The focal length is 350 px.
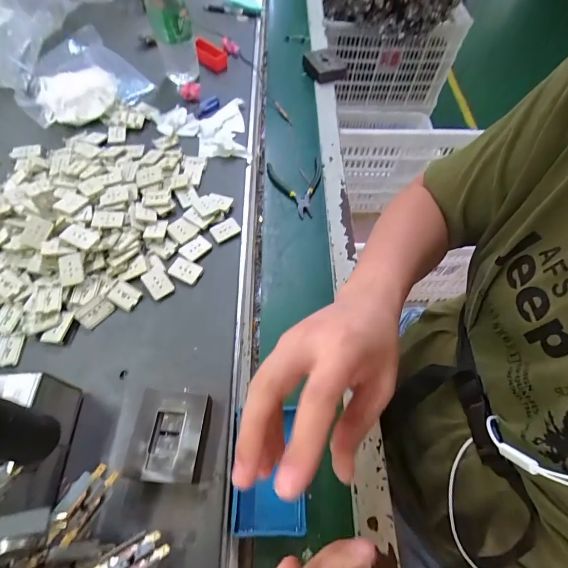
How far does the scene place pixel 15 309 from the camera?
410 mm

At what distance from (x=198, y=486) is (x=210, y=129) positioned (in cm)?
50.7

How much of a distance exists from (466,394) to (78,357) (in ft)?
1.361

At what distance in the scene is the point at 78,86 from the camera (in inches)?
22.33

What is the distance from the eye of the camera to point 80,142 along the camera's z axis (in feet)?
1.736

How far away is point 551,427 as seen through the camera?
248mm

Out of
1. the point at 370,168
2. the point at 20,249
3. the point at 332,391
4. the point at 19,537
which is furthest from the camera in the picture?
the point at 370,168

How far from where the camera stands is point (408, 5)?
4.202 ft

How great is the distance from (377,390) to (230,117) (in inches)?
20.50

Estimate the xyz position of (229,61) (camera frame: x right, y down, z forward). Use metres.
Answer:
(-0.104, -0.420, 0.654)

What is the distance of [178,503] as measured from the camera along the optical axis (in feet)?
1.060

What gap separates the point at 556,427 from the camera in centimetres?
24.3

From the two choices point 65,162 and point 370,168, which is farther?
point 370,168

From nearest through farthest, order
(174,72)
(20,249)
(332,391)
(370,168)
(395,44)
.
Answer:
(332,391) < (20,249) < (174,72) < (370,168) < (395,44)

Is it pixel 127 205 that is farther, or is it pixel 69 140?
pixel 69 140

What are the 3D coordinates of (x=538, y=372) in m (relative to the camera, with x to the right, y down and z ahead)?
(0.195, 0.068, 0.265)

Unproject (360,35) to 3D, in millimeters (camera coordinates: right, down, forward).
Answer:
(284, -916, 1276)

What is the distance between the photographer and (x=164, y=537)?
0.310 metres

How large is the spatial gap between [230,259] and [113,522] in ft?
1.002

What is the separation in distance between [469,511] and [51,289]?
1.698 feet

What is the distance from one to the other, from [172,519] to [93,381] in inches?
6.48

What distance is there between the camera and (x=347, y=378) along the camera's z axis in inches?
6.92

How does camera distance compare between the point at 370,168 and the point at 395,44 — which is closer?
the point at 370,168
